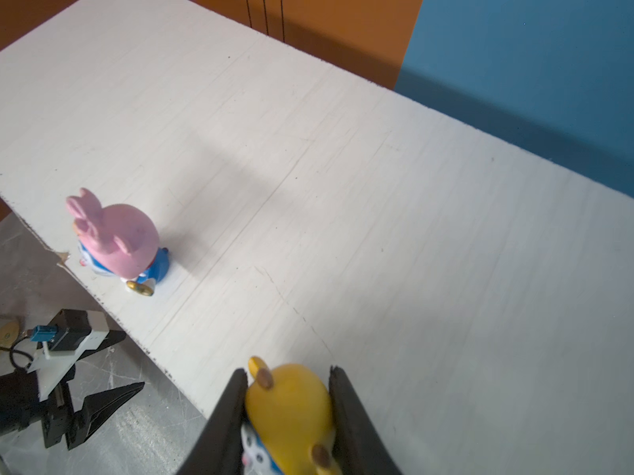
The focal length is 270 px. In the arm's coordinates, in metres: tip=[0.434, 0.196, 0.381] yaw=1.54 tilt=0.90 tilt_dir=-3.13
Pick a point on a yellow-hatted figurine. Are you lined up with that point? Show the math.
Yellow-hatted figurine: pixel (289, 406)
Spot straight below the gripper: (291, 383)
Gap right in the picture ~ 0.000 m
Gap up in the picture ~ -0.005 m
Picture right, in the arm's axes = (cos(yaw), sin(yaw)) = (cos(1.54), sin(1.54)) = (0.031, 1.000)
Picture up, in the arm's axes = (-sin(yaw), cos(yaw)) = (-1.000, 0.031)
Move = gap right * picture right + gap up * picture up = 0.000 * (0.031, 1.000) + (-0.005) * (-1.000, 0.031) = (0.005, 0.000) m
New position = tip + move = (0.434, 0.196) + (0.005, 0.000) = (0.439, 0.196) m
Distance to move = sqrt(0.005**2 + 0.000**2) = 0.005 m
Lined up (within 0.02 m)? 0.005 < 0.02, so yes
